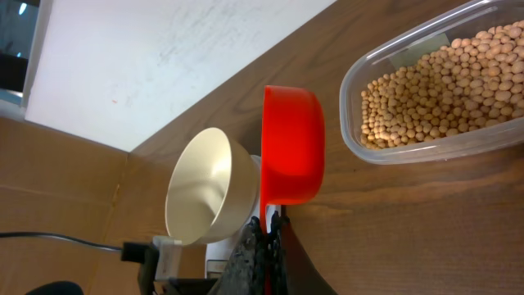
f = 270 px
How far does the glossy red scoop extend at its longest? The longest visible dimension of the glossy red scoop is 42 mm.
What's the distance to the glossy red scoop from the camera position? Measured from the camera, the glossy red scoop is 89 mm away.
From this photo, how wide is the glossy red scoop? The physical width of the glossy red scoop comes out to 22 mm.
